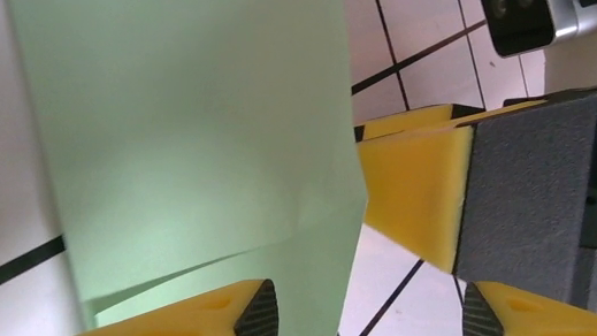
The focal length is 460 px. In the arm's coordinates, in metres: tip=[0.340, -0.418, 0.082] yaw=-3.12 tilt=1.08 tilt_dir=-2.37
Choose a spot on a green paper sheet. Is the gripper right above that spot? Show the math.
Green paper sheet: pixel (185, 52)
Going straight down, the gripper lands at: (177, 277)
Offset right in the picture ≈ -0.005 m
Offset up in the picture ≈ 0.069 m
Picture right, in the arm's axes = (cos(yaw), sin(yaw)) = (cos(-3.12), sin(-3.12)) = (-1.000, -0.022)
Picture up, in the arm's axes = (-sin(yaw), cos(yaw)) = (0.022, -1.000)
Move = offset right · picture right + offset up · picture up = -0.005 · (-1.000, -0.022) + 0.069 · (0.022, -1.000) = (0.007, -0.069) m
Goal = tip + move = (0.340, -0.418) + (0.007, -0.069) = (0.347, -0.487) m
Length of the move = √(0.007² + (-0.069)²) = 0.069 m
Lined up (within 0.02 m)? 0.069 ≥ 0.02, so no
